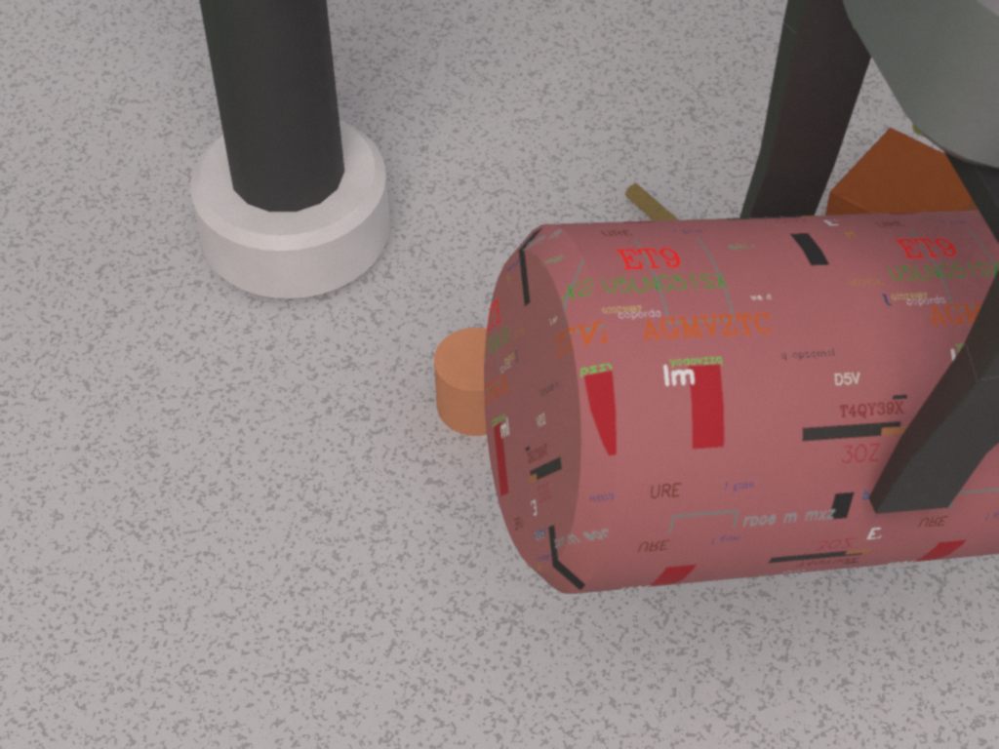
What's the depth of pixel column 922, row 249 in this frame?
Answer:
Roughly 417 millimetres.
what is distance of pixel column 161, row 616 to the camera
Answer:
Roughly 592 millimetres.
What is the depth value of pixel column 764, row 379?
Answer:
Roughly 389 millimetres.
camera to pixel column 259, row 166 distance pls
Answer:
Roughly 644 millimetres.
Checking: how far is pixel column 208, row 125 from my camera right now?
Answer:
Roughly 742 millimetres.
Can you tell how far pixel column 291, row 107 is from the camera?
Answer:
Roughly 622 millimetres.
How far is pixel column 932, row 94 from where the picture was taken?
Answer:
Roughly 341 millimetres.
